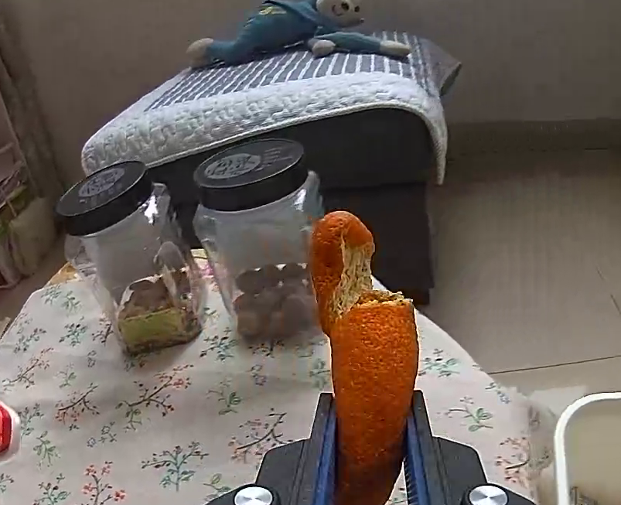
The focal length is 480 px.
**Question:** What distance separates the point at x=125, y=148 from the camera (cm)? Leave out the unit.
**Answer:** 70.8

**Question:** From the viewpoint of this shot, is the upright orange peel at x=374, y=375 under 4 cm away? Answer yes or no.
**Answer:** No

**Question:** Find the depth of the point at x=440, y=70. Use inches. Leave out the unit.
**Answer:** 36.5

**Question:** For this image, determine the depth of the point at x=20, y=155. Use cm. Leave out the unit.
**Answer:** 123.4

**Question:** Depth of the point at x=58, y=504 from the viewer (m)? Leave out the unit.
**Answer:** 0.323

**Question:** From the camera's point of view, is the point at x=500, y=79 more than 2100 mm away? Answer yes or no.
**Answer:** No

